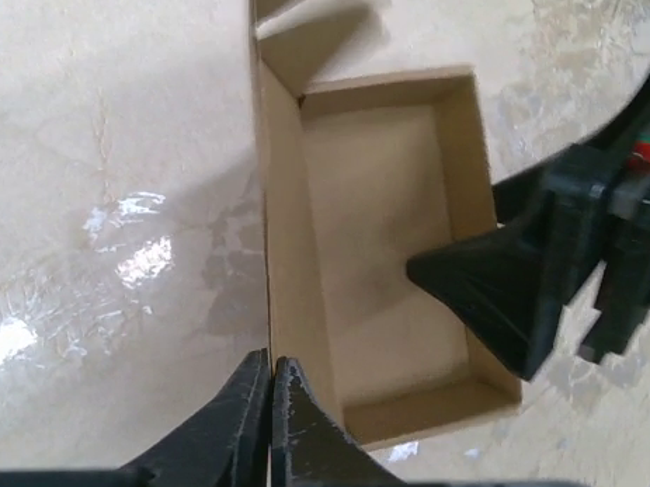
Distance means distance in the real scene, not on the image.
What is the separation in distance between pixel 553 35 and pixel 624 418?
27.7cm

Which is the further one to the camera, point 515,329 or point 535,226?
point 515,329

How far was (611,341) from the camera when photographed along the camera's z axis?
208mm

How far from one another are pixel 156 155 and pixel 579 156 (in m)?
0.218

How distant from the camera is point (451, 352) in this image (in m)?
0.325

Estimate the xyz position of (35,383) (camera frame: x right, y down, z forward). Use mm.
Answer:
(-149, 72, 271)

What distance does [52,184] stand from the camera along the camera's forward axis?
0.939 ft

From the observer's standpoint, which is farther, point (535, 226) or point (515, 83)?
point (515, 83)

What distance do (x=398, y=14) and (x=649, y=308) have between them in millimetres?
248

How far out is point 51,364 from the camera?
275mm

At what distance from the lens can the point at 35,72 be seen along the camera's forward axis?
0.954 ft

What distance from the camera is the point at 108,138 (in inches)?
11.75

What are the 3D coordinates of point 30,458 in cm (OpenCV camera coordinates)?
(-15.1, 11.0, 26.6)

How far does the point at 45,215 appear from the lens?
28.3 centimetres

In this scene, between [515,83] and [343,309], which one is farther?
[515,83]

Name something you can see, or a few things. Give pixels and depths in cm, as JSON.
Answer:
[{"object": "open tray", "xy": [386, 235], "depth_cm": 32.3}]

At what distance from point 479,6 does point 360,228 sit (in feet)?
0.617

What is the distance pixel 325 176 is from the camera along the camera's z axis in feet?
1.042
